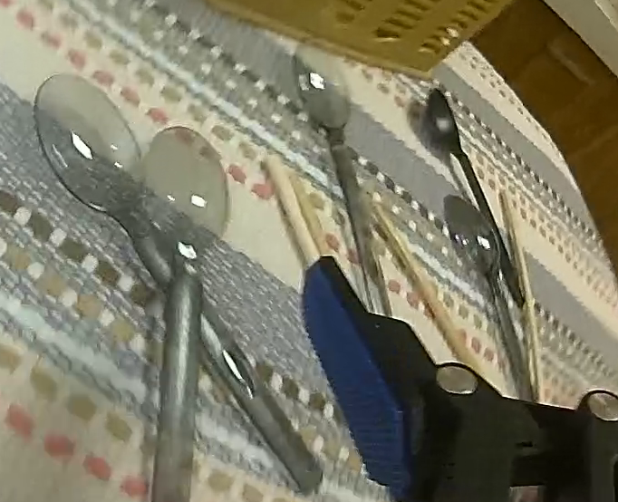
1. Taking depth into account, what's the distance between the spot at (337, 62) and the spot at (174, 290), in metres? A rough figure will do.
About 0.19 metres.
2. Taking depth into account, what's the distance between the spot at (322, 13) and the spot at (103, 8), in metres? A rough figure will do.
About 0.13 metres.
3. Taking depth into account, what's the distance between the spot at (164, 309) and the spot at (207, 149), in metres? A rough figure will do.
About 0.08 metres.
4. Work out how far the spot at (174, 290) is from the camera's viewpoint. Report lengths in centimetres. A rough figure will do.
About 19 centimetres.
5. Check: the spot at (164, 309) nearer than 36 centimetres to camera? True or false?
True.
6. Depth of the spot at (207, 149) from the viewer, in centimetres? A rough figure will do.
About 23 centimetres.
